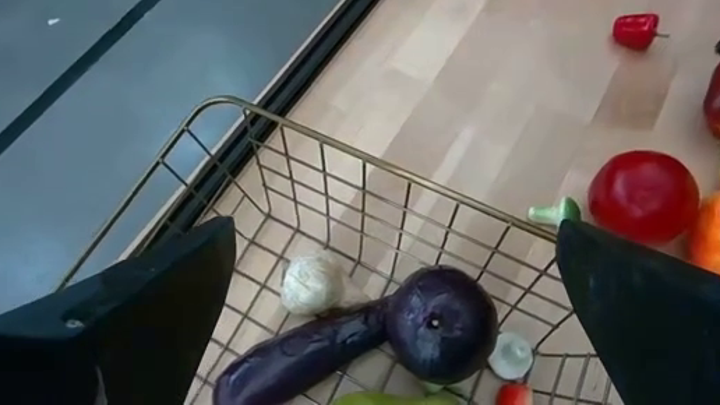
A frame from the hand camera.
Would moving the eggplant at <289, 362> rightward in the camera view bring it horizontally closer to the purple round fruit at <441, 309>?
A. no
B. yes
B
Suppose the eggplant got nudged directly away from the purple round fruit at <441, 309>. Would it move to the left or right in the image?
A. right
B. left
B
